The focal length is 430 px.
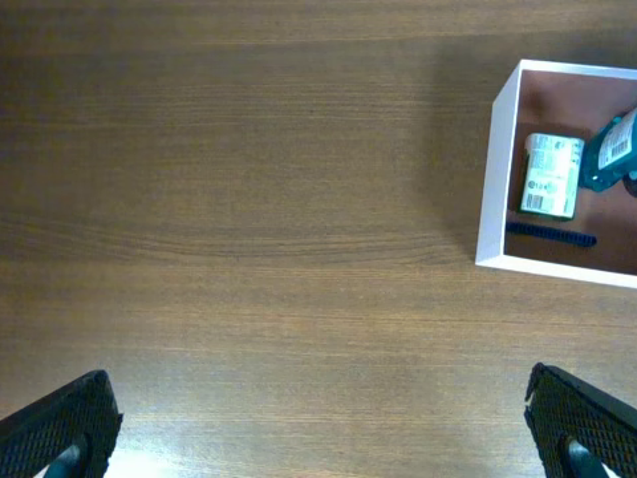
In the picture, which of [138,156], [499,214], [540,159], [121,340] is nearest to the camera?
[499,214]

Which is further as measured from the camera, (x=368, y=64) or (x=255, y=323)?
(x=368, y=64)

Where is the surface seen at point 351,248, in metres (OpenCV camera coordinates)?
(0.037, 0.011, 0.489)

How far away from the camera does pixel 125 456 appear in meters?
0.484

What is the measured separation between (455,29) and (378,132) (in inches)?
6.24

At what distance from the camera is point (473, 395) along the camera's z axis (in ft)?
1.473

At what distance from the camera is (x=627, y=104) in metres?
0.440

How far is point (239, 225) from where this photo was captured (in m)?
0.509

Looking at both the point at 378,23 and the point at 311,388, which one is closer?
the point at 311,388

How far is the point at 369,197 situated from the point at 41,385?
0.442 metres

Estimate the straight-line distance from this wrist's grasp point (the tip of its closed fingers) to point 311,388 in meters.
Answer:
0.397

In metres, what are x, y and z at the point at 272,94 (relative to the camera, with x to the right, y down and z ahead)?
(-0.056, -0.177, 0.530)

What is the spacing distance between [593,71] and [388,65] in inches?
8.61

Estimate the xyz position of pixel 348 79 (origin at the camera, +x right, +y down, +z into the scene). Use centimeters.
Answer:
(3.6, -19.4, 52.1)

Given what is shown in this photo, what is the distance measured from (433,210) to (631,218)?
0.212m

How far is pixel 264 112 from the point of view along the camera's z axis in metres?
0.528

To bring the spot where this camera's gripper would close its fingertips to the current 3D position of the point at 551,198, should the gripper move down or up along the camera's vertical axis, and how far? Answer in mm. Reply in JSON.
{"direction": "up", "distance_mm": 76}

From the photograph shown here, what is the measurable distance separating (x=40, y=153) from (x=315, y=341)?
42.6cm

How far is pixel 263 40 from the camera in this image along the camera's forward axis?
0.543 metres

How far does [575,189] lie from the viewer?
1.447ft

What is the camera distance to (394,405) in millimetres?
457

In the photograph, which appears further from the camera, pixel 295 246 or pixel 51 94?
pixel 51 94

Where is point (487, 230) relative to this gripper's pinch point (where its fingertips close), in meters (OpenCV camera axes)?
(0.171, -0.043, 0.339)

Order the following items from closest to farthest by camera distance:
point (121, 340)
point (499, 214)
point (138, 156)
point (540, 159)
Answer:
point (499, 214) → point (540, 159) → point (121, 340) → point (138, 156)

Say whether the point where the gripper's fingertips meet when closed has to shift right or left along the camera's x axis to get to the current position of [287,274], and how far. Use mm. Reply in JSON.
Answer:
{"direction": "left", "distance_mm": 37}

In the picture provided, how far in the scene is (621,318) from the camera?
442mm

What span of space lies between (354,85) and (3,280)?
493 mm
